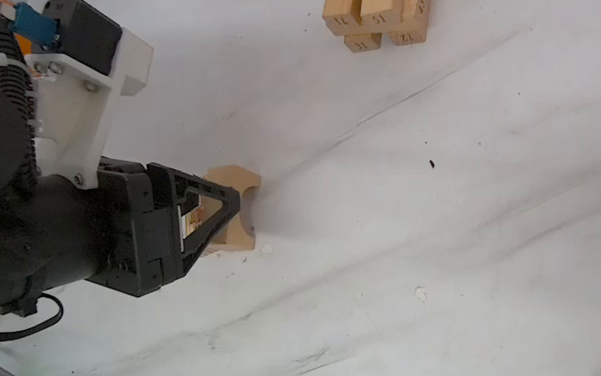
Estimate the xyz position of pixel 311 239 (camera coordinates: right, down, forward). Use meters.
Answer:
(0.011, 0.037, 0.343)

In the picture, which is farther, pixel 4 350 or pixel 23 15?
pixel 4 350

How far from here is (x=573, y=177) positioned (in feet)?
0.767

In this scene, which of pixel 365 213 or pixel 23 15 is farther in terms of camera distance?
pixel 365 213

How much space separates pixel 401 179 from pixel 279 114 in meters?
0.134

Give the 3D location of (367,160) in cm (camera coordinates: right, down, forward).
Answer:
(5.1, -1.9, 32.9)

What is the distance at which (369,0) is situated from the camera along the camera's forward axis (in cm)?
30.8

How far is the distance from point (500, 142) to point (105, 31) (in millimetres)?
237

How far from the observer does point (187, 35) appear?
50.0 cm

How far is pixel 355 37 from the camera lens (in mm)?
345

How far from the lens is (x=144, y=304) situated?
17.33 inches

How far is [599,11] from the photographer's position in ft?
0.817

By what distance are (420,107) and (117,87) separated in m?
0.186

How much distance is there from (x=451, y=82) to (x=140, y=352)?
1.125ft

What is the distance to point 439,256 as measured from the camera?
0.900 feet

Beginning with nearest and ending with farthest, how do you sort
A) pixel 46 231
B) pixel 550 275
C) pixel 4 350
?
pixel 550 275
pixel 46 231
pixel 4 350

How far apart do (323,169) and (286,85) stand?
8.7cm

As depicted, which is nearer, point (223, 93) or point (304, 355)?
point (304, 355)

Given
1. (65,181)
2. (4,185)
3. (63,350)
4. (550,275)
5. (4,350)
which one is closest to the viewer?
(4,185)

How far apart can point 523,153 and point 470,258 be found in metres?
0.071

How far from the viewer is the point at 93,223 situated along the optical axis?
0.915ft

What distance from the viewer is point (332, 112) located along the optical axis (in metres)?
0.361

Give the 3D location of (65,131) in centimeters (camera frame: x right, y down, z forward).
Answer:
(-12.4, -2.7, 28.9)
